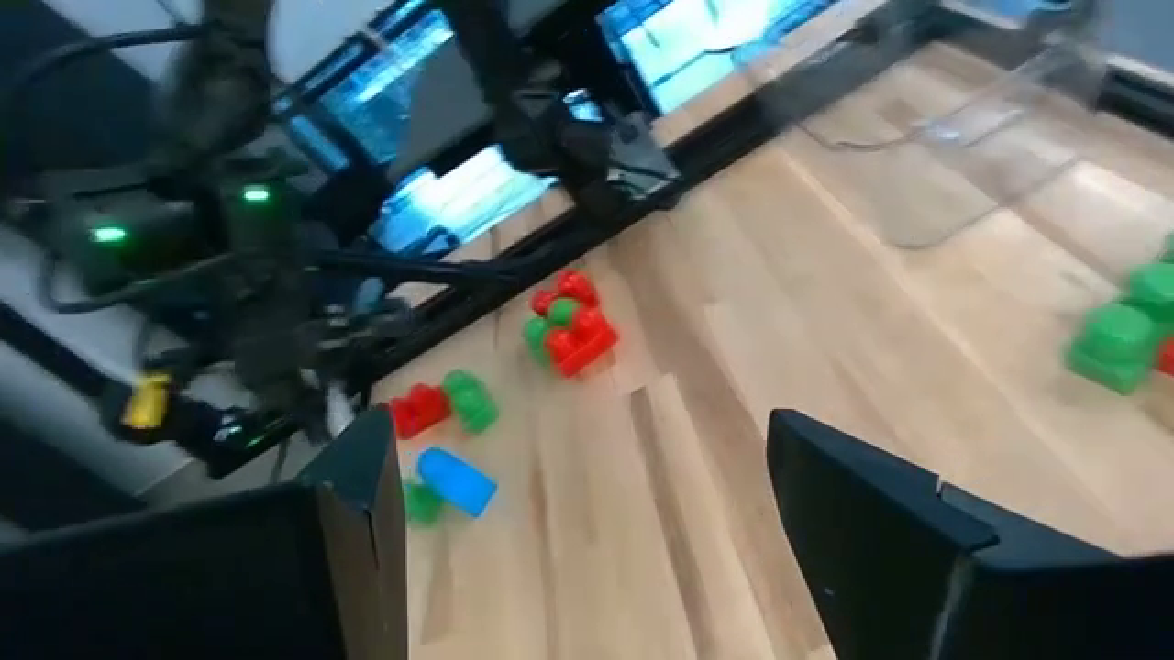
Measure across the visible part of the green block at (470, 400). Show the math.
Physical span ~ 6.6 cm
Edge pixels: (453, 371), (486, 428)
Span in the image = sqrt((486 - 453)**2 + (428 - 371)**2) = 66 px
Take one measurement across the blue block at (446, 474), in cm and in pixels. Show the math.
Physical span ~ 7.0 cm
Edge pixels: (418, 456), (489, 503)
Span in the image = sqrt((489 - 418)**2 + (503 - 456)**2) = 85 px
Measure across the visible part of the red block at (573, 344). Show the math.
Physical span ~ 6.0 cm
Edge pixels: (553, 360), (606, 320)
Span in the image = sqrt((606 - 553)**2 + (360 - 320)**2) = 66 px
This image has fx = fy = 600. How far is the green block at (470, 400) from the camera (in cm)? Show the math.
Distance from the camera = focal length * physical span / span in the image = 600 * 6.6 / 66 = 60.0 cm
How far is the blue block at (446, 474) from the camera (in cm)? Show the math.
Distance from the camera = focal length * physical span / span in the image = 600 * 7.0 / 85 = 49.4 cm
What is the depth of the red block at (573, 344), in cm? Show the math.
Distance from the camera = focal length * physical span / span in the image = 600 * 6.0 / 66 = 54.5 cm
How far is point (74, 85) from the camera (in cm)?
215.9
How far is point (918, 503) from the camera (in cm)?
6.6
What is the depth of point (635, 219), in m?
0.654
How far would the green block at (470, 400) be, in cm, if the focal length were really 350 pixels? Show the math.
Distance from the camera = focal length * physical span / span in the image = 350 * 6.6 / 66 = 35.0 cm
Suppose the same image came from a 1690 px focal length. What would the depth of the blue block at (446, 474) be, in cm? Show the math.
Distance from the camera = focal length * physical span / span in the image = 1690 * 7.0 / 85 = 139.2 cm
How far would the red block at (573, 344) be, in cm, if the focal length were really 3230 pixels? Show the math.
Distance from the camera = focal length * physical span / span in the image = 3230 * 6.0 / 66 = 293.6 cm
